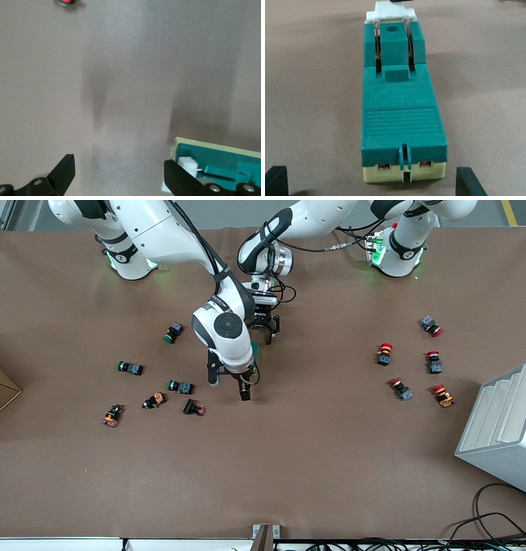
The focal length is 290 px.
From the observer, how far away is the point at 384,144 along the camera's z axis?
0.463ft

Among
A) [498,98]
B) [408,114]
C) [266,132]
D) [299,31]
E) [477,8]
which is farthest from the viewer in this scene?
[477,8]

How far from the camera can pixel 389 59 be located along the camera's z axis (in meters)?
0.184

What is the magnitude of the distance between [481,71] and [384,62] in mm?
94

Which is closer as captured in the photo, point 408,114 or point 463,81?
point 408,114

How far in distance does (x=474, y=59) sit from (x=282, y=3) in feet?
0.835

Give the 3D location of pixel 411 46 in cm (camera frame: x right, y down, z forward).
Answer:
(1.1, -3.5, 19.2)

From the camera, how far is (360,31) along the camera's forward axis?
294 mm

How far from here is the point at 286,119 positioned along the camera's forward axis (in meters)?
0.195

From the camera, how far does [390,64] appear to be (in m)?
0.184

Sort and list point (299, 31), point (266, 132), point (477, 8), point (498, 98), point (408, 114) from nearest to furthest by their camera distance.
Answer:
point (408, 114)
point (266, 132)
point (498, 98)
point (299, 31)
point (477, 8)

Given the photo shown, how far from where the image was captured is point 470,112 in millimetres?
200

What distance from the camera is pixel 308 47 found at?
0.269m

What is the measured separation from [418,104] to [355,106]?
0.060m

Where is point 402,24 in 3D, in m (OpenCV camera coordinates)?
(0.005, -0.053, 0.201)

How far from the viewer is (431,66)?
24.3cm

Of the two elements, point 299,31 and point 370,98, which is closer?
point 370,98

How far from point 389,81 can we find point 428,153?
0.054 m

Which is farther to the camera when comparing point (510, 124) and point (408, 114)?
point (510, 124)

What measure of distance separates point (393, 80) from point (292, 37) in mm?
159

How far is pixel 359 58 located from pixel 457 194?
14.9 cm

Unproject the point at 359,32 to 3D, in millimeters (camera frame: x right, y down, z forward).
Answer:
(-38, -68, 291)

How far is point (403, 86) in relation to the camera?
173mm
